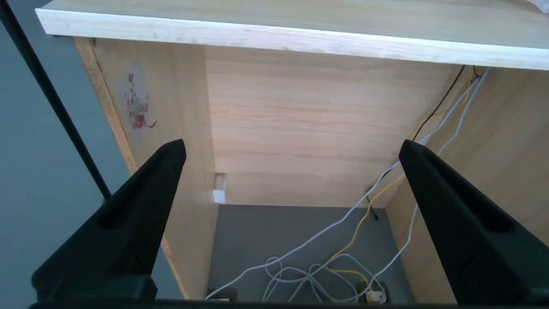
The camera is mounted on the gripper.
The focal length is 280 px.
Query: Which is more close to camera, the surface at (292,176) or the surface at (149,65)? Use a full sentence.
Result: Between the surface at (292,176) and the surface at (149,65), the lens is nearest to the surface at (149,65).
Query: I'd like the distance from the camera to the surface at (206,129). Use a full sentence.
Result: The surface at (206,129) lies at roughly 31.0 inches from the camera.
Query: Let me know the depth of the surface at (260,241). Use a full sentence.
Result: The surface at (260,241) lies at roughly 42.9 inches from the camera.
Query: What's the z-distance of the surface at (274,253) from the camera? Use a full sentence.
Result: The distance from the camera to the surface at (274,253) is 42.0 inches.
